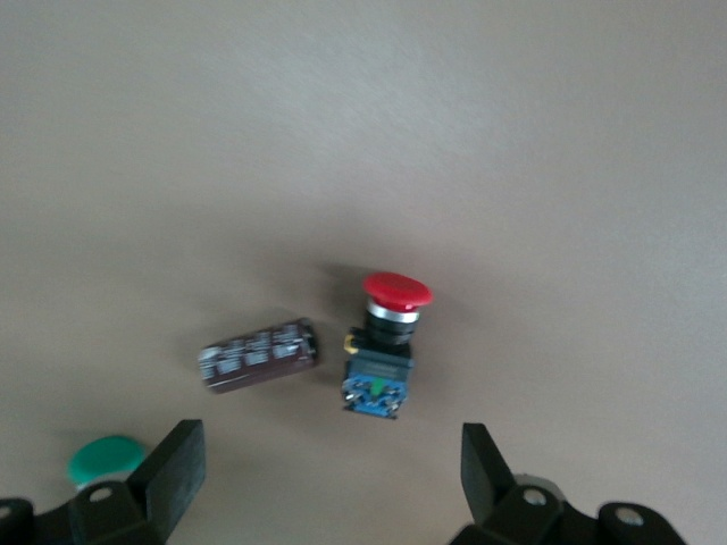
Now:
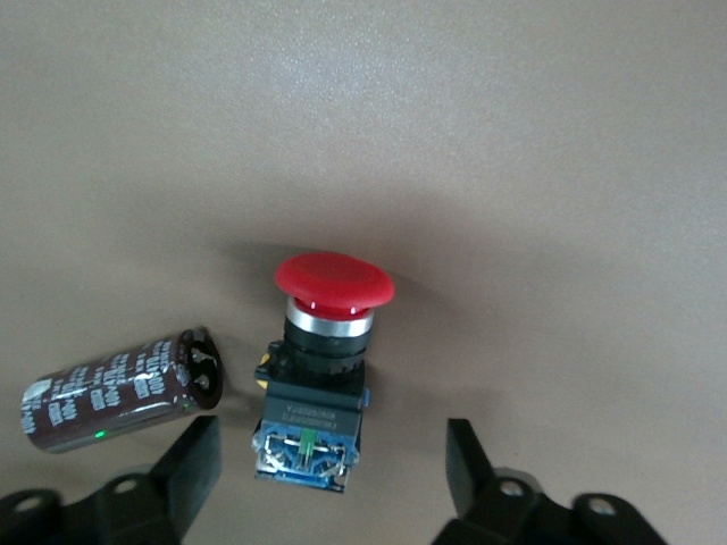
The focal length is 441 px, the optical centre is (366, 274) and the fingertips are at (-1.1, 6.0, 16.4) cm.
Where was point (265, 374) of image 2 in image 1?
[355, 344]
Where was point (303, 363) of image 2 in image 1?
[377, 337]
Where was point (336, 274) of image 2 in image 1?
[398, 284]
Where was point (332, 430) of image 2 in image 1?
[393, 379]
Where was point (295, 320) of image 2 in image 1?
[373, 311]
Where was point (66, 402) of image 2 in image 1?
[230, 360]
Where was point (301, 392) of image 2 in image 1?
[375, 355]
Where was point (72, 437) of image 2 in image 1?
[231, 382]
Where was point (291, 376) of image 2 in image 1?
[369, 345]
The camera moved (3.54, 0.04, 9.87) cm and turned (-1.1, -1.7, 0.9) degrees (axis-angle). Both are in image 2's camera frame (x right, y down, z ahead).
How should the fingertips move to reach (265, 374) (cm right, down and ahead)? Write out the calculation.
Same point in image 1: (355, 344)
Lens distortion: small
With the camera's turn undone = (355, 344) rotated by (1.1, 1.7, -0.9) degrees = (369, 335)
Disparity in x = 369 - 265 = 104 px
Pixels from centre = 369 - 366 = 3 px
Depth = (focal length * move right - pixels from centre * move ahead) / disparity = (441 * 3.54 - 3 * 9.87) / 104 = (1561.14 - 29.61) / 104 = 1531.53 / 104 = 14.7 cm
Right of the camera = (x - centre x) * depth / focal length = (265 - 366) * 14.7 / 441 = -3.4 cm
Down from the camera = (y - centre y) * depth / focal length = (374 - 274) * 14.7 / 441 = 3.3 cm
Offset = (right, down, depth) - fingertips = (-3.4, 3.3, 14.7) - (-1.1, 6.0, 16.4) = (-2.3, -2.7, -1.7) cm
Would the fingertips close on that exact spot? no
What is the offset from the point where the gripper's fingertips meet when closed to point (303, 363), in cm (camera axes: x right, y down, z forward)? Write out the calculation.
Same point in image 1: (377, 337)
Lens distortion: small
With the camera's turn undone = (377, 337) rotated by (1.1, 1.7, -0.9) degrees = (391, 328)
Disparity in x = 391 - 303 = 88 px
Pixels from centre = 391 - 366 = 25 px
Depth = (focal length * move right - pixels from centre * move ahead) / disparity = (441 * 3.54 - 25 * 9.87) / 88 = (1561.14 - 246.75) / 88 = 1314.39 / 88 = 14.9 cm
Right of the camera = (x - centre x) * depth / focal length = (303 - 366) * 14.9 / 441 = -2.1 cm
Down from the camera = (y - centre y) * depth / focal length = (363 - 274) * 14.9 / 441 = 3.0 cm
Offset = (right, down, depth) - fingertips = (-2.1, 3.0, 14.9) - (-1.1, 6.0, 16.4) = (-1.0, -3.0, -1.5) cm
Would the fingertips close on that exact spot? no
